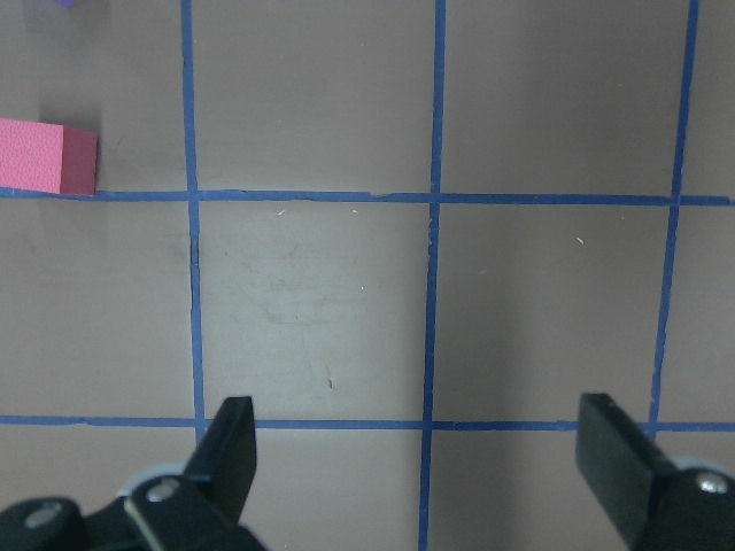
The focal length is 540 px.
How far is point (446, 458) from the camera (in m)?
0.575
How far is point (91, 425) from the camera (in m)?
0.566
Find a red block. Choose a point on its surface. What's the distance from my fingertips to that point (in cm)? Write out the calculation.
Where the fingertips would meet: at (415, 404), depth ≈ 15.9 cm
Red block: at (45, 157), depth ≈ 46.5 cm
Ahead = object depth - fingertip depth = 46.5 - 15.9 = 30.6 cm
Right of the fingertips ≈ -30.0 cm
Down from the fingertips ≈ -14.0 cm
Distance = √(ahead² + right² + down²) = √(30.6² + (-30.0)² + (-14.0)²) = 45.1 cm
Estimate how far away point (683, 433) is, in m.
0.574
